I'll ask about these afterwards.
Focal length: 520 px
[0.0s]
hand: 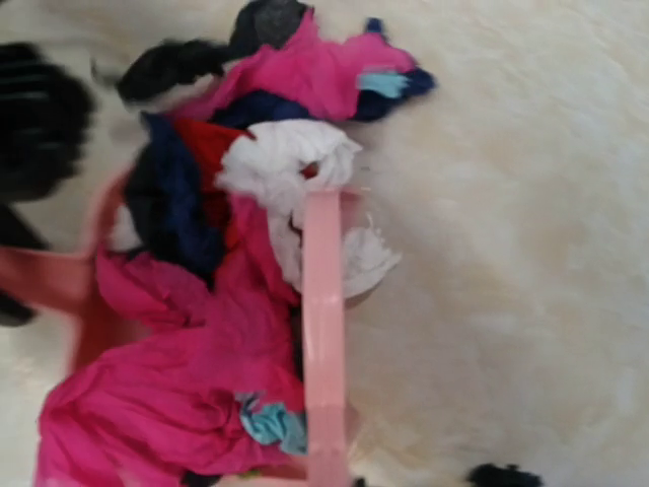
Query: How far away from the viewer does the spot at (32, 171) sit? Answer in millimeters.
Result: I'd estimate 103 mm.
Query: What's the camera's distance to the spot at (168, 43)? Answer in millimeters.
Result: Looks like 265 mm.
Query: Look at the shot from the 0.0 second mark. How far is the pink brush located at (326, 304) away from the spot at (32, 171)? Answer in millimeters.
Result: approx 76 mm
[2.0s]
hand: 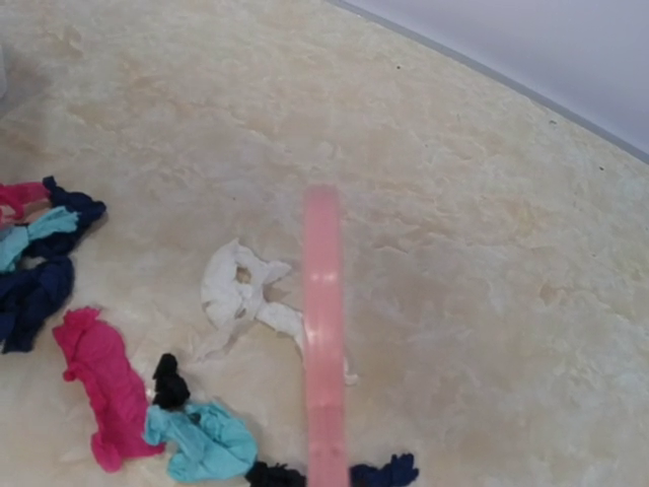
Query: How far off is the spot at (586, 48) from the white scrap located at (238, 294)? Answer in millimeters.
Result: Estimated: 450 mm.
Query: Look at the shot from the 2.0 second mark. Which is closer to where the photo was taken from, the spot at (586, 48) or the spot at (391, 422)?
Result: The spot at (391, 422) is closer to the camera.
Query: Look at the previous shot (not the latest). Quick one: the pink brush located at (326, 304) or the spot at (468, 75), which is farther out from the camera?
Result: The farther one is the spot at (468, 75).
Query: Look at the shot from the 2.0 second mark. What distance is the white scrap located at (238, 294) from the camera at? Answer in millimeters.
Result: Maybe 339 mm.
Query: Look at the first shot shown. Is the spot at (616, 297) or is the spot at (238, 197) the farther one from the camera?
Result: I think the spot at (616, 297).
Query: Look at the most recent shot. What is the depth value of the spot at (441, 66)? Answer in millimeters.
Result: Maybe 523 mm.
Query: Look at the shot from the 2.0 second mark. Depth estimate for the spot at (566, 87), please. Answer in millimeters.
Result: Estimated at 545 mm.
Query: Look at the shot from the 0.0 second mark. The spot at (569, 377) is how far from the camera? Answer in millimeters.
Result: Its depth is about 254 mm.
